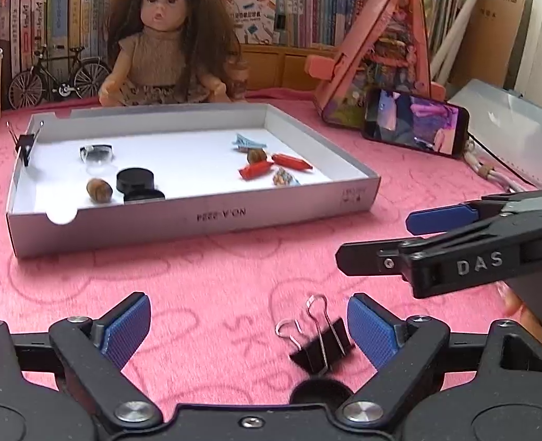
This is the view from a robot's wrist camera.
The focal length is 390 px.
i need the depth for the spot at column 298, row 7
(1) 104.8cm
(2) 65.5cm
2

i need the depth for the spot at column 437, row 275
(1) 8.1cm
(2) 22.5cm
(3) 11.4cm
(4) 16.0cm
4

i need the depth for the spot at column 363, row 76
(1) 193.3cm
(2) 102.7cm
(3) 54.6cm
3

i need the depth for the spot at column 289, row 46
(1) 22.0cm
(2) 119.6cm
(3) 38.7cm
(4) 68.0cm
4

